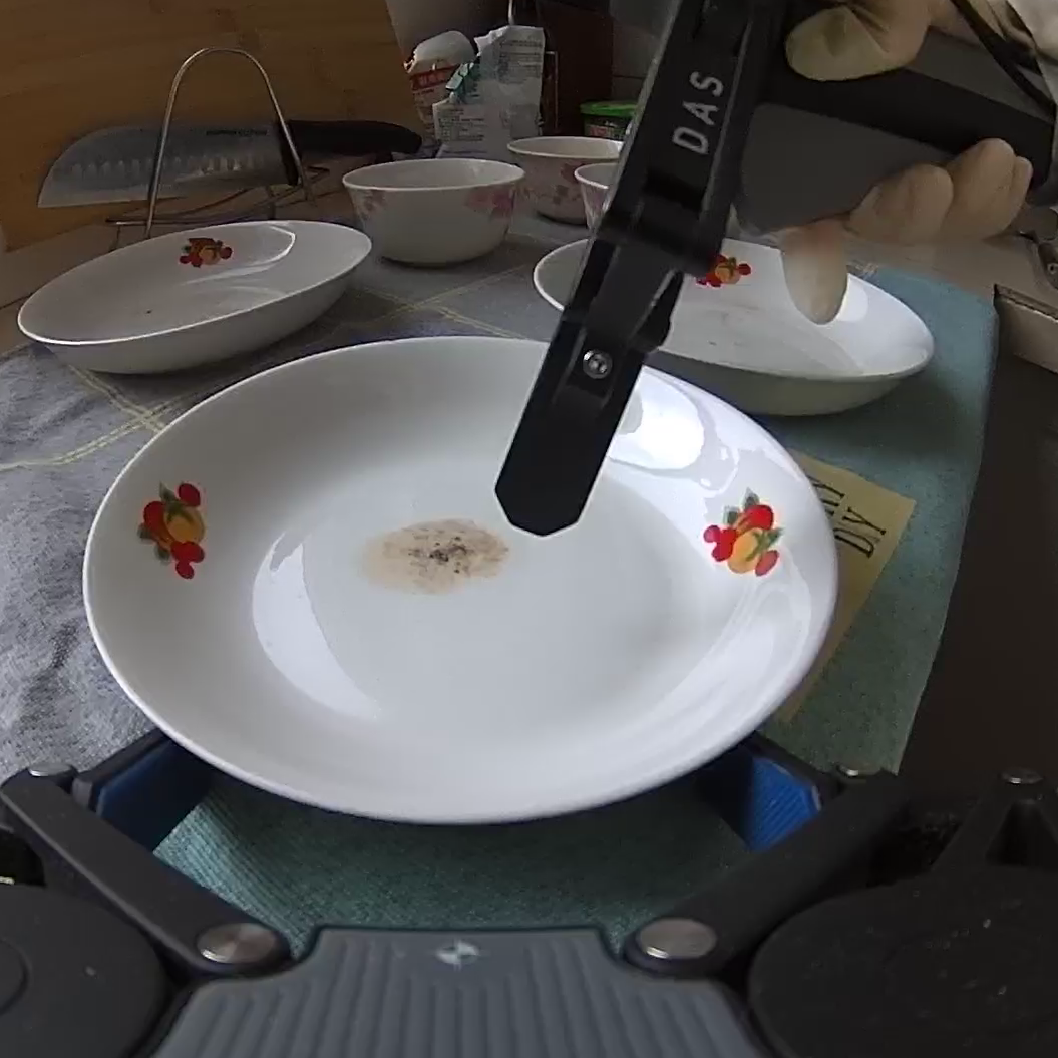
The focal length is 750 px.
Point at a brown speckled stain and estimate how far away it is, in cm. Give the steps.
Pixel: (436, 555)
Opposite edges: (367, 568), (506, 546)
Size in the image = sqrt((506 - 367)^2 + (568 - 546)^2) = 141 px
Physical size: about 3.8 cm
Depth = focal length * physical size / size in the image = 750 * 3.8 / 141 = 20.2 cm
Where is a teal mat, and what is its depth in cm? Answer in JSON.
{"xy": [867, 615], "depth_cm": 18.4}
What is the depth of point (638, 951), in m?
0.058
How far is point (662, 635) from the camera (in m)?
0.172
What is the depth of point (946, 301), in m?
0.410
